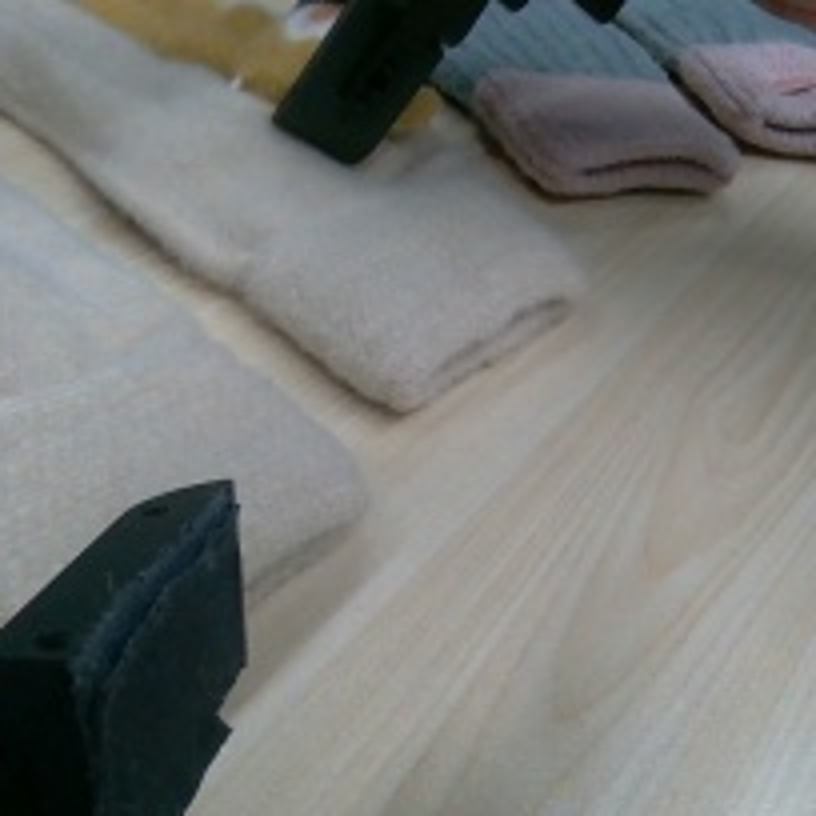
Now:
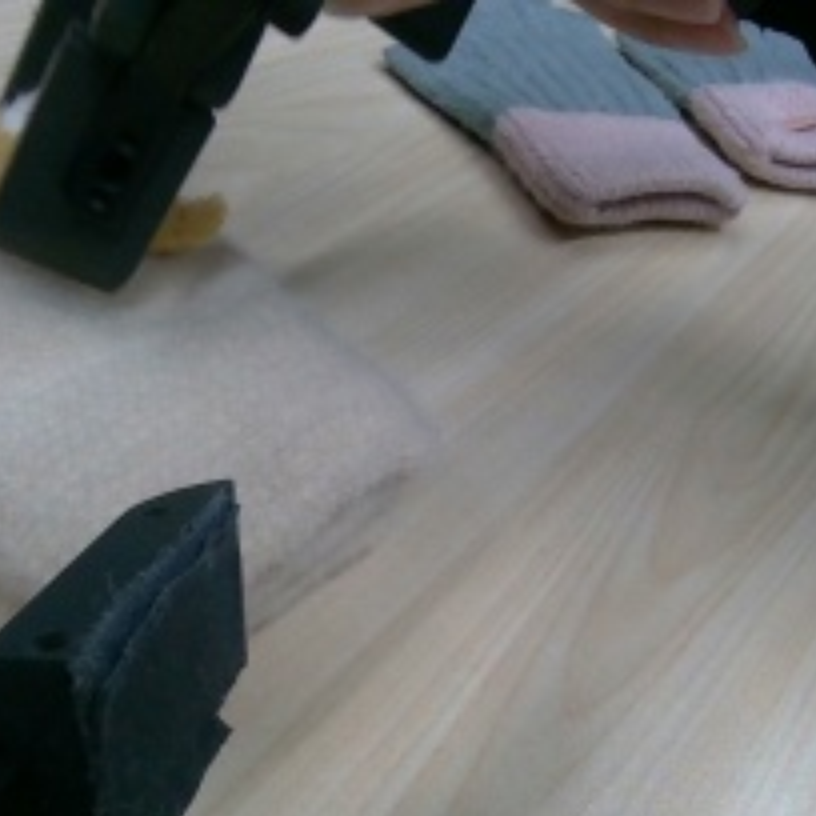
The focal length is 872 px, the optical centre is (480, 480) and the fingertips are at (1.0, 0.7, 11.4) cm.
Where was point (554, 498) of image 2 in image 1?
[541, 485]
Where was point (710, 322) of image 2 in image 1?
[703, 294]
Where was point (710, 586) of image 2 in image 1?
[706, 576]
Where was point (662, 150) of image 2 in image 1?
[650, 114]
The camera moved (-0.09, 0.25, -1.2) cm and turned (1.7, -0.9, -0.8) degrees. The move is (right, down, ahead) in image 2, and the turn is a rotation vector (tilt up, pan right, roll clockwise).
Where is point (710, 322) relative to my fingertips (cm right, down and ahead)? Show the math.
Match in image 1: (703, 294)
Lens distortion: small
With the camera's turn undone = (703, 294) rotated by (-1.7, 0.9, 0.8) degrees = (719, 323)
Shift in x = 719 - 710 = 9 px, too small to triangulate
Depth by eye: about 27.0 cm
Right of the camera = (x - centre x) * depth / focal length = (710 - 480) * 27.0 / 872 = 7.1 cm
Down from the camera = (y - centre y) * depth / focal length = (322 - 480) * 27.0 / 872 = -4.9 cm
From the fingertips = (right, down, depth) - fingertips = (7.1, -4.9, 27.0) - (1.0, 0.7, 11.4) = (6.1, -5.6, 15.6) cm
Would the fingertips close on that exact spot? no
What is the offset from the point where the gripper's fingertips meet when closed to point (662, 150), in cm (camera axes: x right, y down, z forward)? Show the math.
Match in image 1: (650, 114)
Lens distortion: small
With the camera's turn undone = (650, 114) rotated by (-1.7, 0.9, 0.8) degrees = (667, 145)
Shift in x = 667 - 662 = 5 px, too small to triangulate
Depth by eye: about 29.7 cm
Right of the camera = (x - centre x) * depth / focal length = (662 - 480) * 29.7 / 872 = 6.2 cm
Down from the camera = (y - centre y) * depth / focal length = (150 - 480) * 29.7 / 872 = -11.2 cm
From the fingertips = (right, down, depth) - fingertips = (6.2, -11.2, 29.7) - (1.0, 0.7, 11.4) = (5.2, -11.9, 18.3) cm
Would the fingertips close on that exact spot? no
